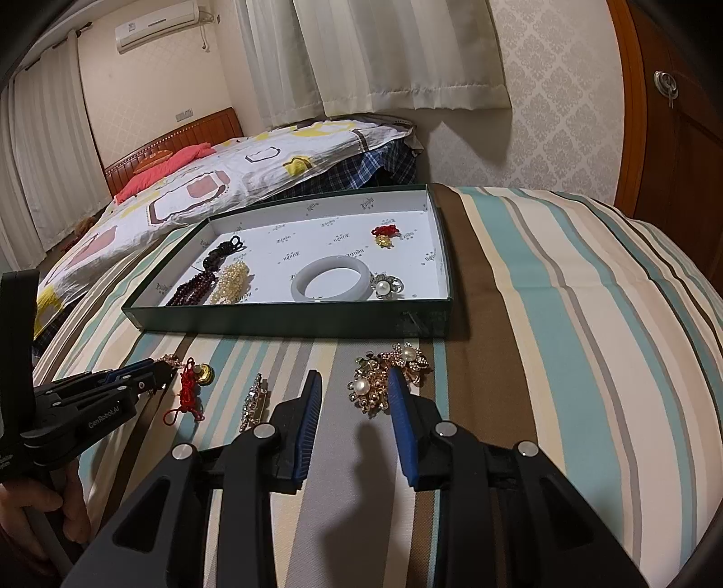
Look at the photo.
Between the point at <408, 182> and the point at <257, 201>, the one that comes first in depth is the point at <257, 201>.
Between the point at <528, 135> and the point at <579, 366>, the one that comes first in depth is the point at <579, 366>.
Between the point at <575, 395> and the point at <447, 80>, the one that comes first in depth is the point at <575, 395>.
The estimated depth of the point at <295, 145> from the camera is 77.6 cm.
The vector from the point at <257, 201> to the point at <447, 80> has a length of 64.4 cm.
